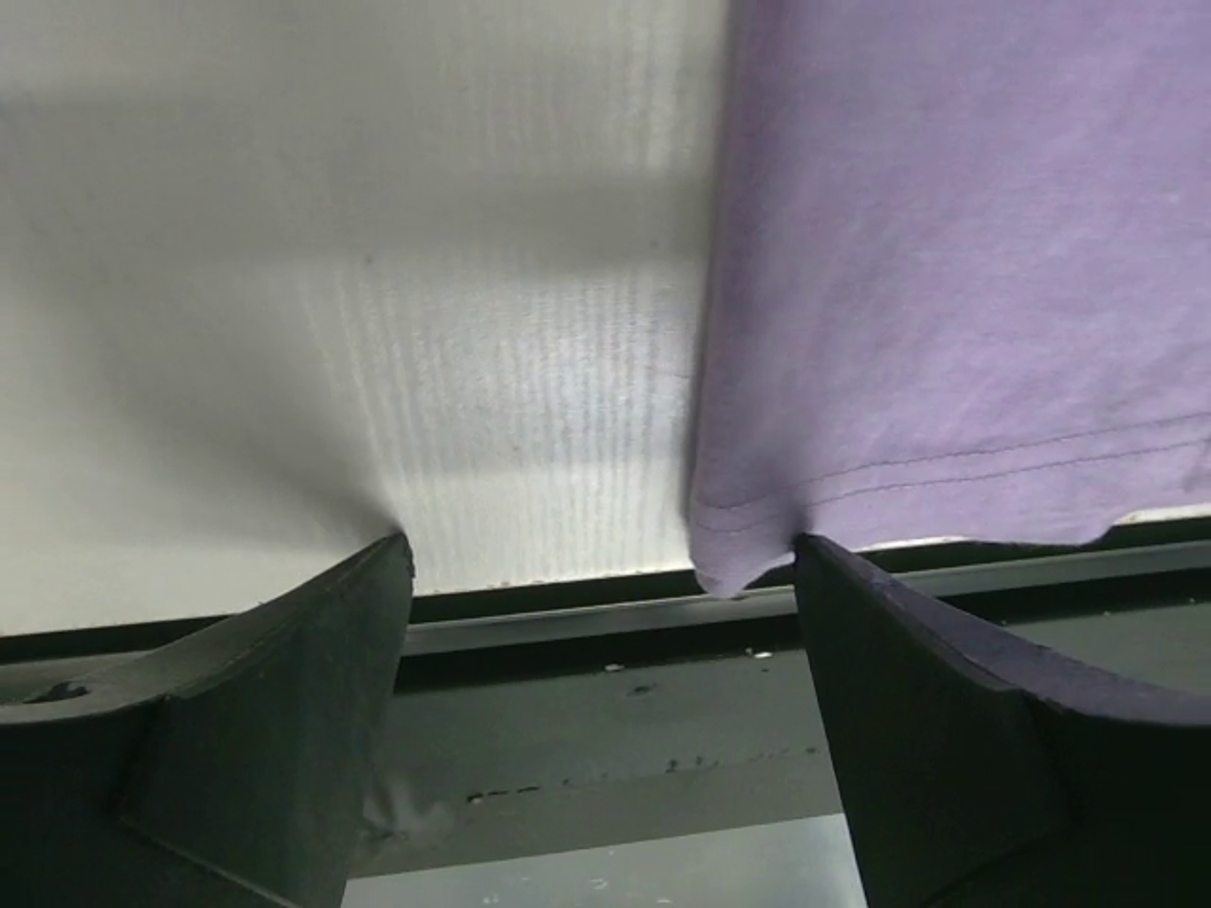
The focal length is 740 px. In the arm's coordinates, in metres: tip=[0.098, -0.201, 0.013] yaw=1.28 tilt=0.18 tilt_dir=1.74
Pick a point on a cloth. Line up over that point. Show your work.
Cloth: at (960, 316)
Going straight down, the gripper lands at: (596, 543)
Gap right in the image ≈ 0.060 m
Gap up in the image ≈ 0.050 m
Image right, in the arm's axes = (cos(yaw), sin(yaw)) = (cos(1.28), sin(1.28)) = (0.287, 0.958)
Image up, in the arm's axes = (-sin(yaw), cos(yaw)) = (-0.958, 0.287)
Move = gap right × image right + gap up × image up = 0.060 × (0.287, 0.958) + 0.050 × (-0.958, 0.287) = (-0.031, 0.072) m
Goal = tip + move = (0.098, -0.201) + (-0.031, 0.072) = (0.067, -0.129) m
Distance to move = √((-0.031)² + 0.072²) = 0.078 m
Lined up before moving (within 0.02 m)? 0.078 ≥ 0.02, so no
